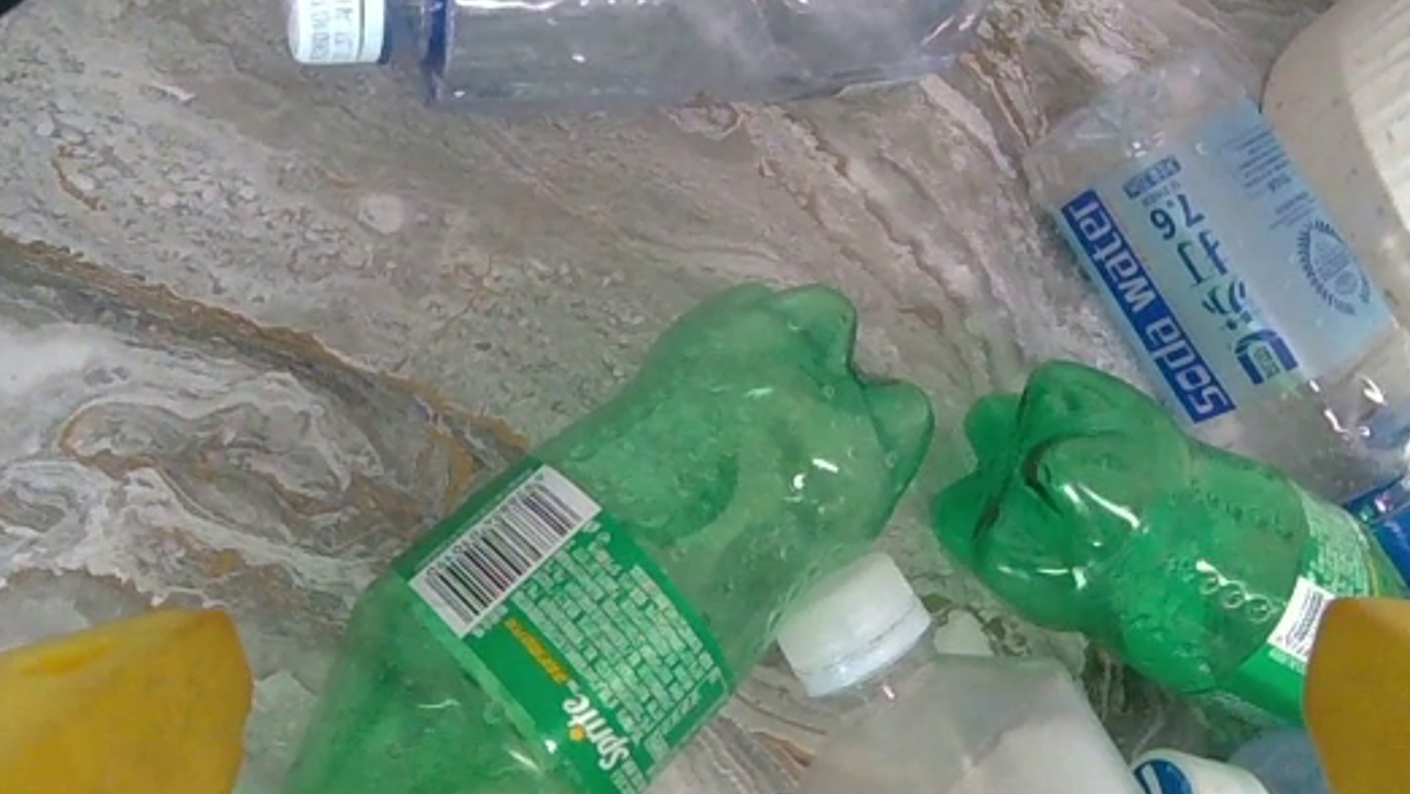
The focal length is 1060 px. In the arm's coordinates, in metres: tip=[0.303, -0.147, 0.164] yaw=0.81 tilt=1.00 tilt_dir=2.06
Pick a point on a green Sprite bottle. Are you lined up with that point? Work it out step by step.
Green Sprite bottle: at (609, 617)
Where the gripper would land if it went straight down: (515, 726)
Error right in the picture: about 0.012 m
Error up in the picture: about 0.017 m
Picture right, in the arm's axes = (cos(yaw), sin(yaw)) = (cos(0.81), sin(0.81)) = (0.689, 0.724)
Picture up, in the arm's axes = (-sin(yaw), cos(yaw)) = (-0.724, 0.689)
Move = error right * picture right + error up * picture up = 0.012 * (0.689, 0.724) + 0.017 * (-0.724, 0.689) = (-0.004, 0.020) m
Target = tip + move = (0.303, -0.147) + (-0.004, 0.020) = (0.299, -0.127) m
Distance to move = sqrt((-0.004)^2 + 0.020^2) = 0.02040 m
Lined up (within 0.02 m)? 0.02040 >= 0.02, so no
